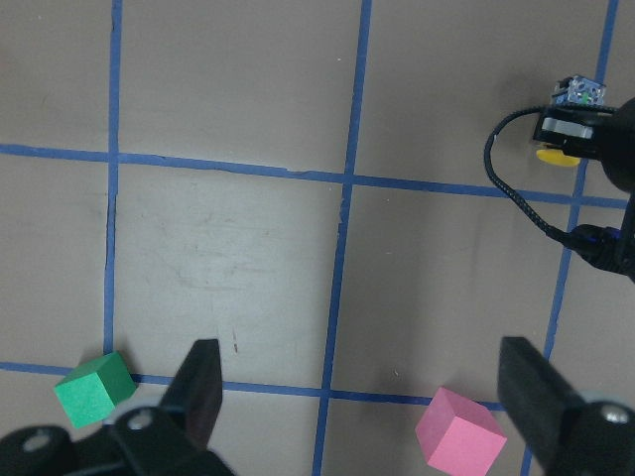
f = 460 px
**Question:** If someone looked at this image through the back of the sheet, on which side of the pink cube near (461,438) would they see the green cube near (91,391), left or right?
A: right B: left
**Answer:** A: right

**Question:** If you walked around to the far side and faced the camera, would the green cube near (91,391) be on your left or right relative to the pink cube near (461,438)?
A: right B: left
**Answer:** A: right

